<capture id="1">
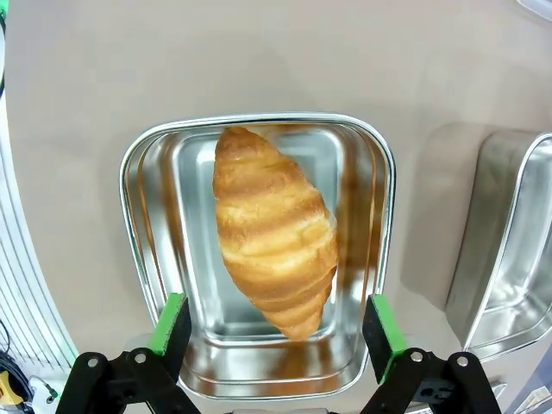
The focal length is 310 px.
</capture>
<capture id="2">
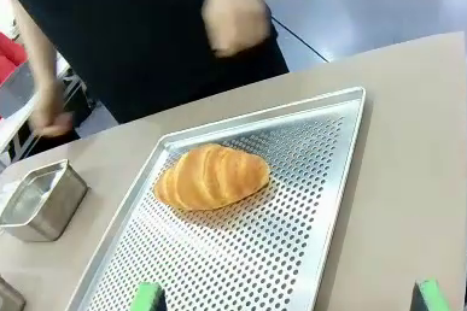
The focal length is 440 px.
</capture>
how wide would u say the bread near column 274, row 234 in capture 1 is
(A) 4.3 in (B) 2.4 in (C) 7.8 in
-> B
